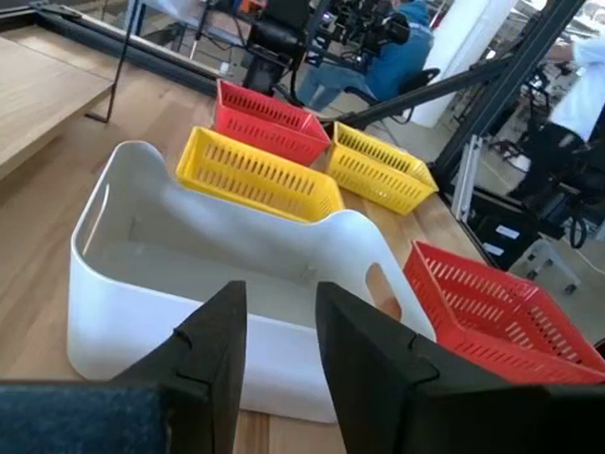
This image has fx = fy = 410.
Q: What left-right shift would put the TCP in line with the white basket at (168, 241)? A rough figure will do.
A: Left by 78 mm
Q: Find the gripper displacement, left-right and up-down in the camera view, that aligns it with the red basket at (257, 120). A rough figure will do.
A: Left by 4 mm, up by 13 mm
Q: What's the approach-axis offset to the red basket at (257, 120) from the fingertips? A rough figure will do.
A: 413 mm
